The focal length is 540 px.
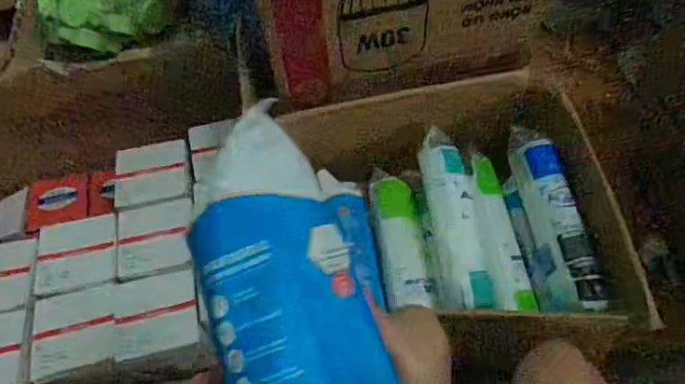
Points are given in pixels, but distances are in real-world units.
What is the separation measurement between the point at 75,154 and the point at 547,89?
2.952ft

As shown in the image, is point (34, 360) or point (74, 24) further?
point (74, 24)

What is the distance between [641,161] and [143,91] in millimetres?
917

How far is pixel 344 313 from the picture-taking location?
279 mm

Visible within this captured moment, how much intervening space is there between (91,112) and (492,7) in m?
0.797

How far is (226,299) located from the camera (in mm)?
279

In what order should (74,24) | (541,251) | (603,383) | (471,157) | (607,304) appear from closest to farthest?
(603,383)
(607,304)
(541,251)
(471,157)
(74,24)

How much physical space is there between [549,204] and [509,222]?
0.067 m

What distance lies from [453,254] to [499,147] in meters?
0.199

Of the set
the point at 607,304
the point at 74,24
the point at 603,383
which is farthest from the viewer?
the point at 74,24

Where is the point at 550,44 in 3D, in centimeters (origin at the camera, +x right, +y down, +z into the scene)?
(30.1, -21.4, 78.5)

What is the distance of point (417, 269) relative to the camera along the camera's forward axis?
81.4cm

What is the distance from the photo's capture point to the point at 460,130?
0.869m

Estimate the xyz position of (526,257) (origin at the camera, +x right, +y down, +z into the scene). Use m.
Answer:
(0.272, 0.097, 0.804)

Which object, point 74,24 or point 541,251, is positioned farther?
point 74,24

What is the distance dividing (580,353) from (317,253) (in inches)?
17.29

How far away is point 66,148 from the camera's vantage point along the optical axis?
1110 millimetres

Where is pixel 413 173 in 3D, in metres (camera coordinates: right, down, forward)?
(0.117, -0.030, 0.895)

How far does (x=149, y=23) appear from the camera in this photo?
1089 millimetres

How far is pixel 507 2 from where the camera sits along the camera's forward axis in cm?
80.7

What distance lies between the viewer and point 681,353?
615 millimetres

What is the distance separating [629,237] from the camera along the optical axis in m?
0.708

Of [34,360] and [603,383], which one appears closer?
[603,383]
